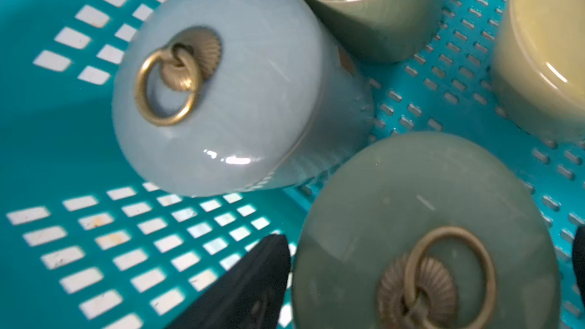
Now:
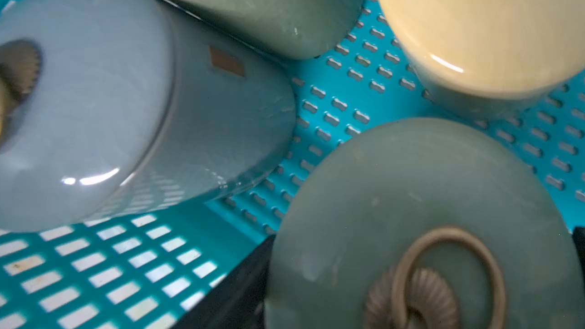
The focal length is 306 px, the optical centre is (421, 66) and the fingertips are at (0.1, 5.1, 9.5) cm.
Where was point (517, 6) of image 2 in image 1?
out of view
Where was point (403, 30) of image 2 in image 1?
[541, 58]
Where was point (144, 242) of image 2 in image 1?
[237, 218]
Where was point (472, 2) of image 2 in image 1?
out of view
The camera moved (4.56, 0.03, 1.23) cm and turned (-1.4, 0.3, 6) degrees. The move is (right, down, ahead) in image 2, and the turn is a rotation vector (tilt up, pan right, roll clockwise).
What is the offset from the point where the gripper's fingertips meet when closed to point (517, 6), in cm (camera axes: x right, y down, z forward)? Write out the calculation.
In image 1: out of view, so can't triangulate
Depth by eye: about 8.4 cm
Right of the camera = (x - centre x) * depth / focal length = (517 - 421) * 8.4 / 306 = 2.6 cm
Down from the camera = (y - centre y) * depth / focal length = (6 - 66) * 8.4 / 306 = -1.6 cm
Offset = (right, down, depth) - fingertips = (2.6, -1.6, 8.4) - (0.1, 5.1, 9.5) = (2.5, -6.7, -1.1) cm
Would the fingertips close on that exact spot? no
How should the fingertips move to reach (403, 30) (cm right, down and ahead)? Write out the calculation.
In image 1: (541, 58)
Lens distortion: small
With the camera's turn undone = (541, 58) rotated by (1.4, -0.3, -6) degrees = (537, 38)
Parallax in x = 537 - 403 = 134 px
Pixels from centre = 537 - 421 = 116 px
Depth = (focal length * move right - pixels from centre * move ahead) / parallax = (306 * 4.56 - 116 * 1.23) / 134 = (1395.36 - 142.68) / 134 = 1252.68 / 134 = 9.3 cm
Right of the camera = (x - centre x) * depth / focal length = (403 - 421) * 9.3 / 306 = -0.5 cm
Down from the camera = (y - centre y) * depth / focal length = (30 - 66) * 9.3 / 306 = -1.1 cm
Offset = (right, down, depth) - fingertips = (-0.5, -1.1, 9.3) - (0.1, 5.1, 9.5) = (-0.6, -6.2, -0.2) cm
Would the fingertips close on that exact spot? no
